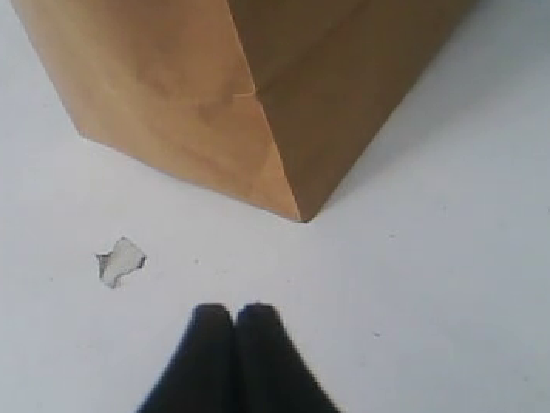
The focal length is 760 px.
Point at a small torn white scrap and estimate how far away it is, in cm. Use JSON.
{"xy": [124, 260], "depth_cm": 31.7}
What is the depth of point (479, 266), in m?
0.273
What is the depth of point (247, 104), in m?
0.268
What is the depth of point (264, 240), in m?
0.305
